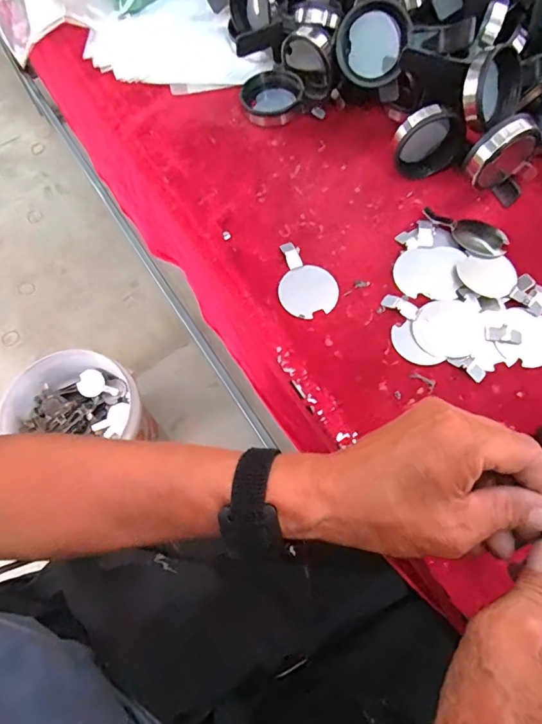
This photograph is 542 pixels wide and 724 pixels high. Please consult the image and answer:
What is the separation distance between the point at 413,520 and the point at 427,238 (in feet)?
0.969

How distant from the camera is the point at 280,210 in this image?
478mm

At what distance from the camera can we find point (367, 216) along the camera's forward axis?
47.4 cm

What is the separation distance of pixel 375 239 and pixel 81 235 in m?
1.113

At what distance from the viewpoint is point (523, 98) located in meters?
0.450

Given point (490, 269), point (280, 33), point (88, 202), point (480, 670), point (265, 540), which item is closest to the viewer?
point (480, 670)

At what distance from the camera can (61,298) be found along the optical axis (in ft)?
4.098

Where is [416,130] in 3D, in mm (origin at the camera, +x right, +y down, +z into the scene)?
(136, -216, 441)

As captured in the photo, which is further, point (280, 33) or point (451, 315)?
point (280, 33)

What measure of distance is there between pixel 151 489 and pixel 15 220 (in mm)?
1334

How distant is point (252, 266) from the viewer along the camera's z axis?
449mm

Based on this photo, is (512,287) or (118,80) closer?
(512,287)

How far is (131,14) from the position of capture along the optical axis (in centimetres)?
61.3

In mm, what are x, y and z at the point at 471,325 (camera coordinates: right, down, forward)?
(176, -32, 415)

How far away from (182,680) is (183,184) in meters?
0.455

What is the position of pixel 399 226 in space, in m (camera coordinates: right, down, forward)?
(0.127, -0.134, 0.467)

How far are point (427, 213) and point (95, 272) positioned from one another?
1.040 metres

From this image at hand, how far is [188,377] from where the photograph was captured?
46.01 inches

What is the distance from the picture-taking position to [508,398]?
393mm

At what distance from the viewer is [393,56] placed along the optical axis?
1.528 feet

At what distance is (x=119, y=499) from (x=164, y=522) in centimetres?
3.1

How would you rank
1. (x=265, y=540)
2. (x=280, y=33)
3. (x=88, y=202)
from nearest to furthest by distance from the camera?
1. (x=265, y=540)
2. (x=280, y=33)
3. (x=88, y=202)

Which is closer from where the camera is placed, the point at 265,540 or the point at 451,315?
the point at 265,540
